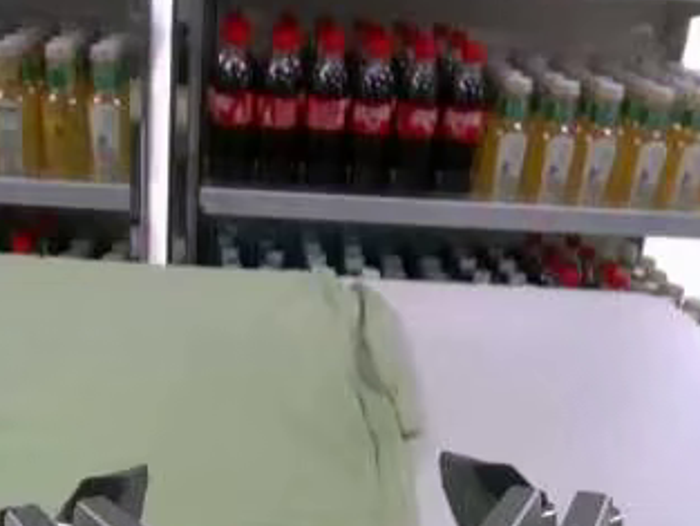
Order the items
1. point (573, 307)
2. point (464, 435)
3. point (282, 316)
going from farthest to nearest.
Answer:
point (573, 307), point (282, 316), point (464, 435)

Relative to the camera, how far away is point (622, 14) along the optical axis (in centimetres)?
150.2

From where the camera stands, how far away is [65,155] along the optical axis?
1.113 m

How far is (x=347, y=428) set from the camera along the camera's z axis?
0.415 meters

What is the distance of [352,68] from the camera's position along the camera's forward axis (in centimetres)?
115.1

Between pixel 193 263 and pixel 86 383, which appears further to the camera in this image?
pixel 193 263

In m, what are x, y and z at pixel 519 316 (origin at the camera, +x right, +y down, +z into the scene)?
(0.136, 0.044, 0.605)

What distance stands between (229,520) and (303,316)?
23.5 centimetres

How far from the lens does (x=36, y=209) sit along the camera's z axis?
1292mm

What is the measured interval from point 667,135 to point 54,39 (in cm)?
96.3

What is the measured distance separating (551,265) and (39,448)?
110.9 cm

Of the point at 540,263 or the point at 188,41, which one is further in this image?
the point at 540,263

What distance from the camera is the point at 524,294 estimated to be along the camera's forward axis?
0.650 metres

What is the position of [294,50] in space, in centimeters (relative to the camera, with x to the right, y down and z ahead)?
(-8.7, -31.8, 112.3)

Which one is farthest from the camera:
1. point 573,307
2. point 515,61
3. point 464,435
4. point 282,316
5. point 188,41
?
point 515,61

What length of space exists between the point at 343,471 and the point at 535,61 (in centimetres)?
108.0

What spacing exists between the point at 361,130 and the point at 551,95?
29.4cm

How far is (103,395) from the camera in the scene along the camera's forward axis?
421 mm

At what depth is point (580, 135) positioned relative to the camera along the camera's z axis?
119.4 centimetres

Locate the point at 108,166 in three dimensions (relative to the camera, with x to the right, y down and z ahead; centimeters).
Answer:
(-37.5, -14.8, 111.4)

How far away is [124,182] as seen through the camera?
3.683ft

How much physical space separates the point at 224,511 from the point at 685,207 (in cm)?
111.2

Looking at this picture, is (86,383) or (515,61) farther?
(515,61)
